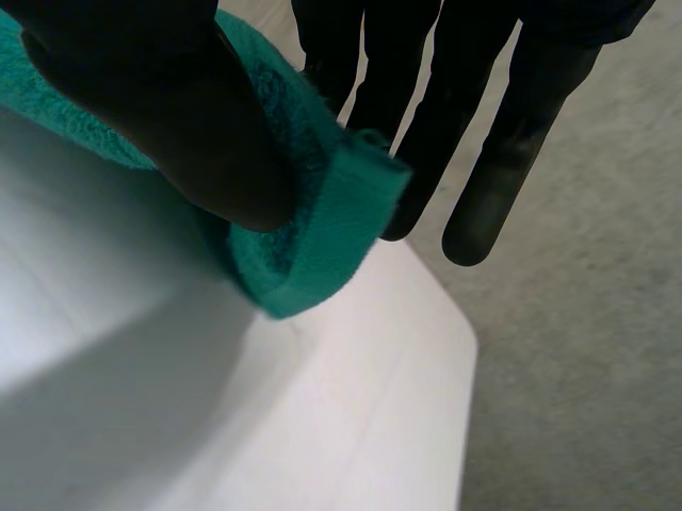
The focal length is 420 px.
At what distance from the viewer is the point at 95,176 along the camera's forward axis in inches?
12.58

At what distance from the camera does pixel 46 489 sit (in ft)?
0.641

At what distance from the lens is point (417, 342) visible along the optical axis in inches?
21.40

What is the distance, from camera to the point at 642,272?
613mm

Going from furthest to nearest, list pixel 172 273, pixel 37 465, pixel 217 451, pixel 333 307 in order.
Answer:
pixel 333 307 > pixel 172 273 > pixel 217 451 > pixel 37 465

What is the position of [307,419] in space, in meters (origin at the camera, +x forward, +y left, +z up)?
(0.333, 0.024, -0.134)

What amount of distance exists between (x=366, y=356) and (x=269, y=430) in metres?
0.162

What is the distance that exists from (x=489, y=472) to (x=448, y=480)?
484 mm

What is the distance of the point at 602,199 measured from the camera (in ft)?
1.977

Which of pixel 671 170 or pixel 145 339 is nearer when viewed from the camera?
pixel 145 339

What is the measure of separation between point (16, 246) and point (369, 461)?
0.304 m

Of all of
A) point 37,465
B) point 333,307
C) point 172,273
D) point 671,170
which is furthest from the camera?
point 671,170

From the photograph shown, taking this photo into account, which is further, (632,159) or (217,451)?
(632,159)

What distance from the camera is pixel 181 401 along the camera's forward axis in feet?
0.878

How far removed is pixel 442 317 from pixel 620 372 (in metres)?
0.305

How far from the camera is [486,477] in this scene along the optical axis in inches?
32.42

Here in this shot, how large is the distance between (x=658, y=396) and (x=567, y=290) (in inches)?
8.74

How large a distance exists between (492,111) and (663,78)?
208 mm

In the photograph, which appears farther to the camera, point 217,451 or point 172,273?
point 172,273

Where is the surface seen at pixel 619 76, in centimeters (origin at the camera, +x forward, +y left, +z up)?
(55.1, -37.5, 23.4)

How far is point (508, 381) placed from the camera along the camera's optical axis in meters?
0.743

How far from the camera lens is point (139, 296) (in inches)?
11.35

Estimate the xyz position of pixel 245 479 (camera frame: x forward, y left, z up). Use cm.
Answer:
(26.8, 5.9, -14.7)
